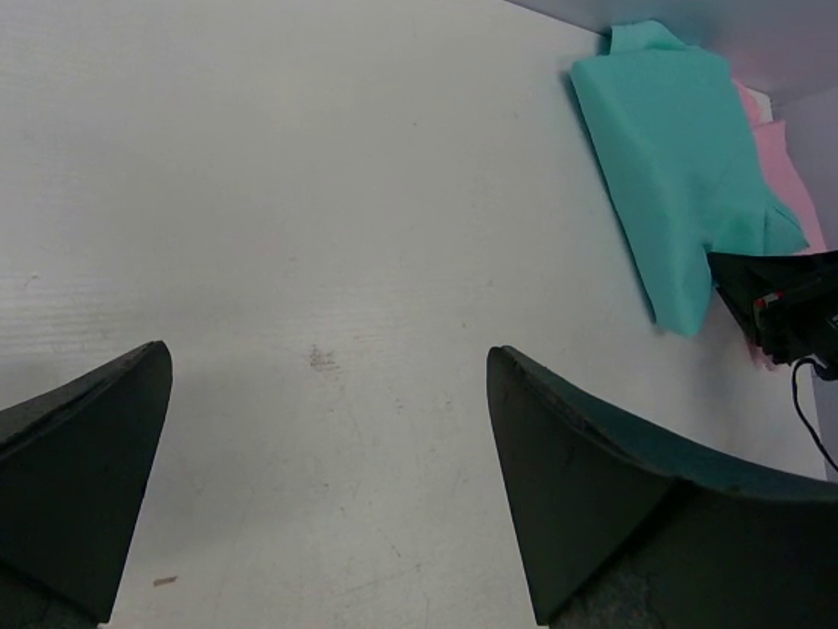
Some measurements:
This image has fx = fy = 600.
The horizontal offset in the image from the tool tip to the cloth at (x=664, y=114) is 9.9 in right.
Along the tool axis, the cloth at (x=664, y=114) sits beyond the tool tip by 12.9 in.
